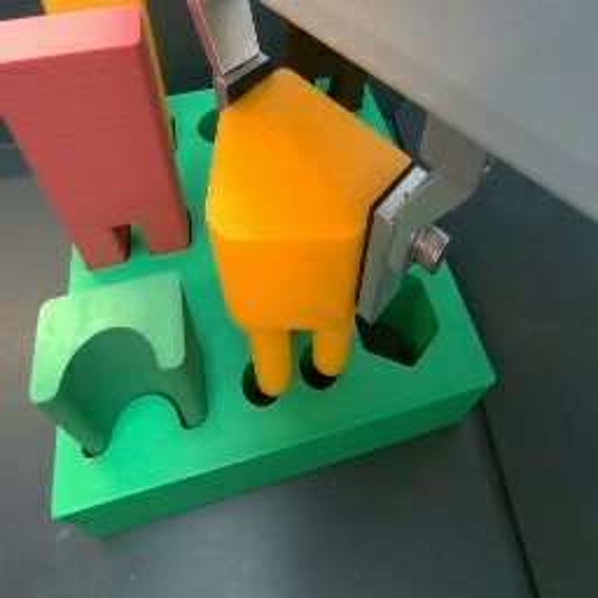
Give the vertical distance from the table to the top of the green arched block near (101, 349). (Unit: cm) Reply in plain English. It reaches 10.0 cm.
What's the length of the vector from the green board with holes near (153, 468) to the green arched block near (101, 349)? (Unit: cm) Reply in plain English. Approximately 5.2 cm.
